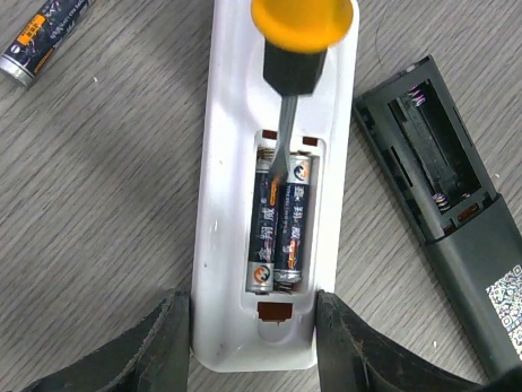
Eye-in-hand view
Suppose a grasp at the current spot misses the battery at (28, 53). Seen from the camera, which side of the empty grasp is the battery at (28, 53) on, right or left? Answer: Left
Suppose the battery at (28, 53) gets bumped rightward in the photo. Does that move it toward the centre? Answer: Yes
